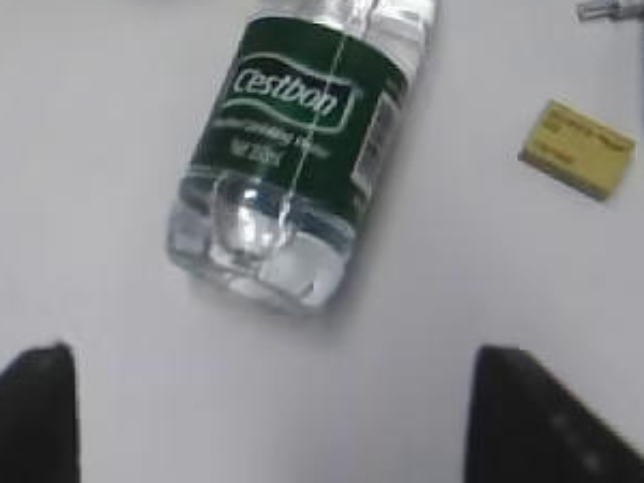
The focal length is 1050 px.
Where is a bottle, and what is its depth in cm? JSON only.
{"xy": [310, 93], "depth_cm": 32.4}
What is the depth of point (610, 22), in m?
0.39
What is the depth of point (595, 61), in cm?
38.0
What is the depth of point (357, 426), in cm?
34.4
